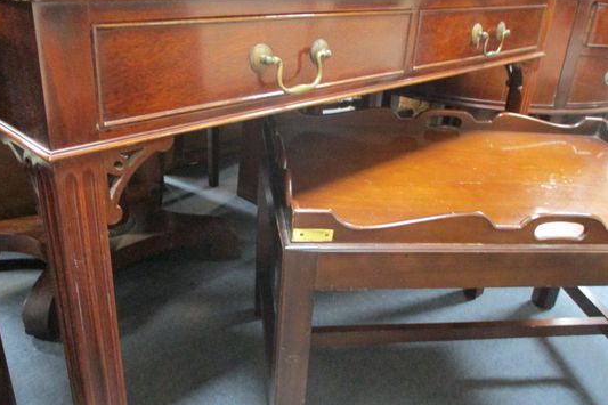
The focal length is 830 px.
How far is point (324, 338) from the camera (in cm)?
161.8
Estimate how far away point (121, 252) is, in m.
2.027
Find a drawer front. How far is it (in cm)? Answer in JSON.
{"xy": [224, 59], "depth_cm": 112.5}
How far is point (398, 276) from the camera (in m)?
1.342
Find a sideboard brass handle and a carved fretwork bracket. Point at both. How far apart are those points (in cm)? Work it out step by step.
Sideboard brass handle: at (268, 59), depth ≈ 115.7 cm
Carved fretwork bracket: at (126, 171), depth ≈ 111.2 cm
Difference in the image plane ≈ 24.4 cm
Depth difference = 115.7 − 111.2 = 4.5 cm
Distance = √(difference in the image plane² + depth difference²) = √(24.4² + 4.5²) = 24.8 cm
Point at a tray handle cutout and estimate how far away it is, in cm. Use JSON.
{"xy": [559, 231], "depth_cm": 141.8}
